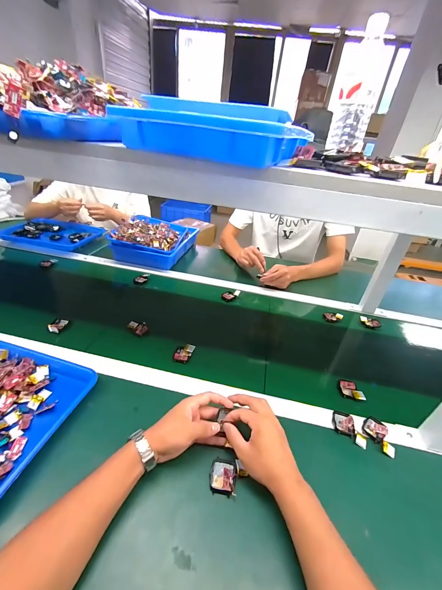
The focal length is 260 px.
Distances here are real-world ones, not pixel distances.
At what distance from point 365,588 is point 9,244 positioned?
129.1cm

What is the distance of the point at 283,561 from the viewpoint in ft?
1.054

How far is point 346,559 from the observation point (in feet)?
0.934

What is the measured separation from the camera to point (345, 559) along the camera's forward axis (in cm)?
28.4

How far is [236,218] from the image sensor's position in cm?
110.6

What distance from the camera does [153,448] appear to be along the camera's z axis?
14.52 inches

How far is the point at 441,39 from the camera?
5.216 ft

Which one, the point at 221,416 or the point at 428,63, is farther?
the point at 428,63

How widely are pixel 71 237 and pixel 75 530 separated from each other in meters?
0.949

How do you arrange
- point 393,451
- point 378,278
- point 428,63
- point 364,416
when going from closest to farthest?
point 393,451
point 364,416
point 378,278
point 428,63

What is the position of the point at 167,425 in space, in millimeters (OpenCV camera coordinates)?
(-81, 198, 391)

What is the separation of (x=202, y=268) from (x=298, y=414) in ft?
2.639

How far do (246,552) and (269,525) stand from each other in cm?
4.2

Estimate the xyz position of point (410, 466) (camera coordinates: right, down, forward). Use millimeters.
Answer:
(315, 286, 428)

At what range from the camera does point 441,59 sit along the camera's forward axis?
1628mm

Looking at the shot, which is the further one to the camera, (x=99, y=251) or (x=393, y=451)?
(x=99, y=251)

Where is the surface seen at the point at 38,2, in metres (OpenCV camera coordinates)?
(-1.223, -1.961, 1.728)

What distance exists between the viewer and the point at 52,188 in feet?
3.728

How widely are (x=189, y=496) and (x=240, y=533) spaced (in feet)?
0.264

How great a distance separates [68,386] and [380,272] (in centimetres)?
82.3

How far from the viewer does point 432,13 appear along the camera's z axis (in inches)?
66.02

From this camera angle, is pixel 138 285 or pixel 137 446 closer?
pixel 137 446

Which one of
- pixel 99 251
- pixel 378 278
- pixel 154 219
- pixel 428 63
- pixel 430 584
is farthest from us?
pixel 428 63
